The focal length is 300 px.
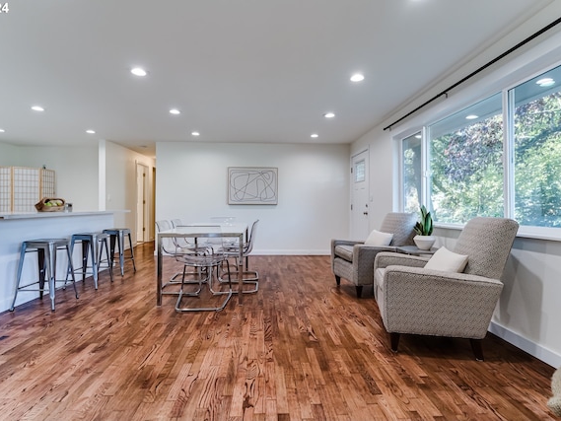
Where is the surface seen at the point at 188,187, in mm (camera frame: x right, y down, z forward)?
(-1859, -461, 6054)

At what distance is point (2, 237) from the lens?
276 cm

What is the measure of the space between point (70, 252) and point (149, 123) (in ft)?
7.65

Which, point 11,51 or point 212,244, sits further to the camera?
point 212,244

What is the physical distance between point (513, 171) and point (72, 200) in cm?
769

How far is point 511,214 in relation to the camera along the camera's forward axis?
7.59 feet

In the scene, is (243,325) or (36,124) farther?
(36,124)

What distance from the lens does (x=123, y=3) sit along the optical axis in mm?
1910

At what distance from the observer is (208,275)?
12.2 feet

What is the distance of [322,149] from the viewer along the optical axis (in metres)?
6.24

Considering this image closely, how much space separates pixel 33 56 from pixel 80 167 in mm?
4645

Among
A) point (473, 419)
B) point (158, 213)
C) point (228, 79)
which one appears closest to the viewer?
point (473, 419)

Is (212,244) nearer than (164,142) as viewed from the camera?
Yes

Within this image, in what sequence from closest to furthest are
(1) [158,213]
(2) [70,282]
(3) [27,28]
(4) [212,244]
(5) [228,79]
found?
1. (3) [27,28]
2. (5) [228,79]
3. (2) [70,282]
4. (4) [212,244]
5. (1) [158,213]

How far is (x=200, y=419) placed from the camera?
1.37 meters

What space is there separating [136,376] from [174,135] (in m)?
4.60

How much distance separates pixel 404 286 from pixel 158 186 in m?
5.27

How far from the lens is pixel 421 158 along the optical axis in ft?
12.1

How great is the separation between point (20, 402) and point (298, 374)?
4.64ft

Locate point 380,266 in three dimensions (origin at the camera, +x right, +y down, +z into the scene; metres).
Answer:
(0.89, 0.50, 2.66)

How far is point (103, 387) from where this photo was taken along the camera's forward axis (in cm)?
160

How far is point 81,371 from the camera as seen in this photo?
1.76 m

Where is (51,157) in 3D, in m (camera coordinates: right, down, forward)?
(-5.04, -1.18, 6.57)
